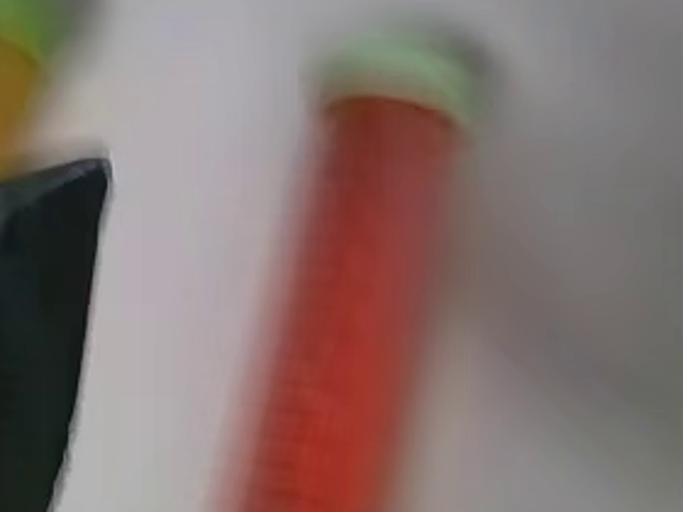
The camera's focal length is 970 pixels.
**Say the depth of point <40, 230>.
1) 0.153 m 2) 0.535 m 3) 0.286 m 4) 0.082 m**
4

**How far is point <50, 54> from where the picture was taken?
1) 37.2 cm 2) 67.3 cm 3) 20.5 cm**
3

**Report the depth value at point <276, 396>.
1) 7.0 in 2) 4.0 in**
1

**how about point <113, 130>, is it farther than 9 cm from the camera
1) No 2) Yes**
2

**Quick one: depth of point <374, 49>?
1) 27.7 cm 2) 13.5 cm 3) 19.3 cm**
3

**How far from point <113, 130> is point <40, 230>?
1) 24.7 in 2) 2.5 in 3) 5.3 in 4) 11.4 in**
3

